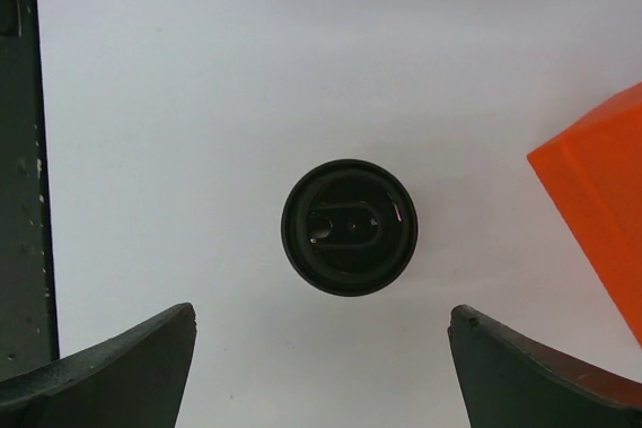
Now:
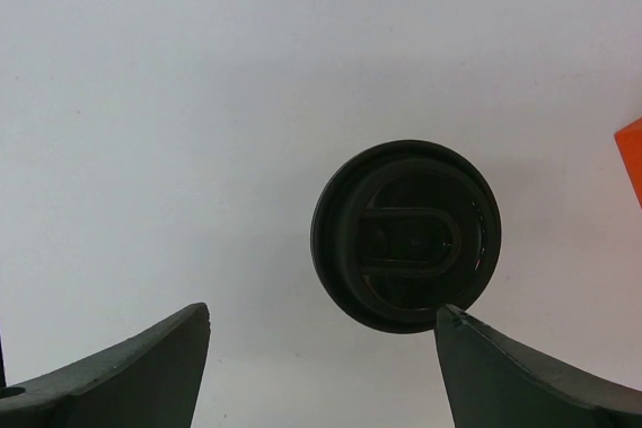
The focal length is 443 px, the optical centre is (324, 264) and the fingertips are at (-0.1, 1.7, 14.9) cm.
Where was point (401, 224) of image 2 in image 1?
[339, 214]
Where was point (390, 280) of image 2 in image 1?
[338, 254]
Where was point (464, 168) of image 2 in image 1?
[381, 174]
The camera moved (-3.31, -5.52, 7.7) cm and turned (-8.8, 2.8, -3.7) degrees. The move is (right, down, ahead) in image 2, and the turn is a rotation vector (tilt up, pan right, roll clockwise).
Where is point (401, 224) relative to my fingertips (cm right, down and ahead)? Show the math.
Same point in image 1: (339, 214)
Lens distortion: small
Corrected for the turn = (339, 214) rotated by (8.8, -2.8, 3.7) degrees = (323, 144)
Disparity in y = 144 - 224 = -80 px
Pixels from centre = 144 - 264 = -120 px
Depth = (focal length * move down - pixels from centre * move ahead) / disparity = (443 * (-5.52) - (-120) * 7.7) / (-80) = (-2445.36 - (-924)) / (-80) = -1521.36 / (-80) = 19.0 cm
Right of the camera = (x - centre x) * depth / focal length = (401 - 324) * 19.0 / 443 = 3.3 cm
Down from the camera = (y - centre y) * depth / focal length = (224 - 264) * 19.0 / 443 = -1.7 cm
From the fingertips = (right, down, depth) - fingertips = (3.3, -1.7, 19.0) - (-0.1, 1.7, 14.9) = (3.4, -3.4, 4.1) cm
Between the fingers? no
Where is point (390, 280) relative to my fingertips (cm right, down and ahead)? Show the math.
Same point in image 1: (338, 254)
Lens distortion: small
Corrected for the turn = (338, 254) rotated by (8.8, -2.8, 3.7) degrees = (319, 185)
Disparity in y = 185 - 280 = -95 px
Pixels from centre = 185 - 264 = -79 px
Depth = (focal length * move down - pixels from centre * move ahead) / disparity = (443 * (-5.52) - (-79) * 7.7) / (-95) = (-2445.36 - (-608.3)) / (-95) = -1837.06 / (-95) = 19.3 cm
Right of the camera = (x - centre x) * depth / focal length = (390 - 324) * 19.3 / 443 = 2.9 cm
Down from the camera = (y - centre y) * depth / focal length = (280 - 264) * 19.3 / 443 = 0.7 cm
From the fingertips = (right, down, depth) - fingertips = (2.9, 0.7, 19.3) - (-0.1, 1.7, 14.9) = (3.0, -1.0, 4.4) cm
Between the fingers? no
